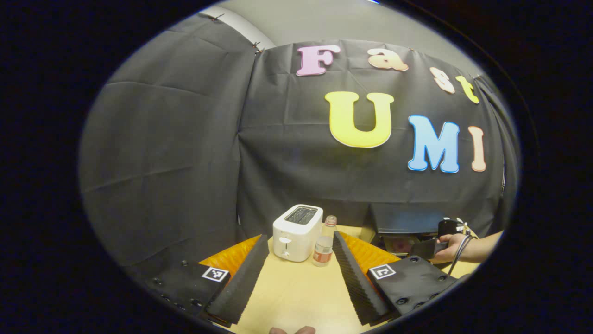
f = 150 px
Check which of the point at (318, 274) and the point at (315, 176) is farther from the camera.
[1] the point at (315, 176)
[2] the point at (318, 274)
1
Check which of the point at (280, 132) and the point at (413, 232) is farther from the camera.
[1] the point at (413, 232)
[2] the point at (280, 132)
2
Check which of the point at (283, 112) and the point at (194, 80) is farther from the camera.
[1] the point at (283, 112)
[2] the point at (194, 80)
1
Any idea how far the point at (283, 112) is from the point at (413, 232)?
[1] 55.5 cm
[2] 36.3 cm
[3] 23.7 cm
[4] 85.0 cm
4
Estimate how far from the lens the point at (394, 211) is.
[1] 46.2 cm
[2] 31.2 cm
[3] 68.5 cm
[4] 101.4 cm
1
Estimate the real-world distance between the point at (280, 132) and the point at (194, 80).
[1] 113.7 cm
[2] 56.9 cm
2
